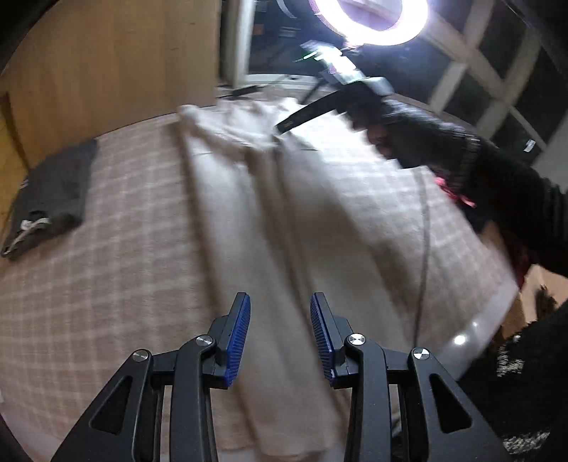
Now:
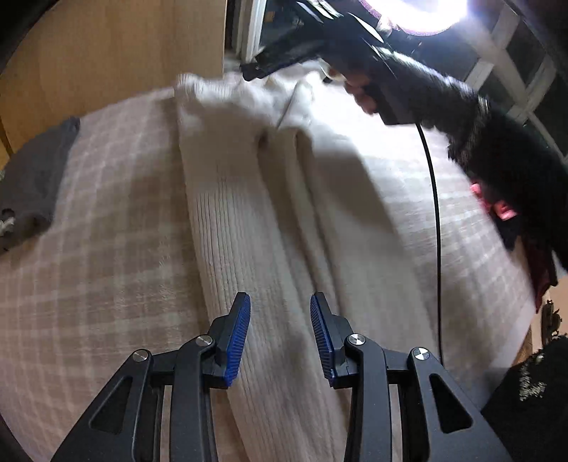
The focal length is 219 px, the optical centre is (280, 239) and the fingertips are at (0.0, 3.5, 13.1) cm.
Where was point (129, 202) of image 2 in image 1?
[151, 204]
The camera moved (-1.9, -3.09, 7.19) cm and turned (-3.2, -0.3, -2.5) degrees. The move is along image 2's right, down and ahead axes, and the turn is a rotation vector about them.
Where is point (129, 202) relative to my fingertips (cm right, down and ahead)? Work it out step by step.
Match in image 1: (151, 204)
Lens distortion: too large to triangulate
Depth by eye ≈ 17.0 cm
Right of the camera ≈ -14.4 cm
Down from the camera ≈ -3.6 cm
From the fingertips = (right, down, depth) − fingertips = (-14.4, -3.6, 17.0) − (0.0, 3.5, 13.1) = (-14.4, -7.1, 3.9) cm
If I closed now, would that point be between the fingertips? no
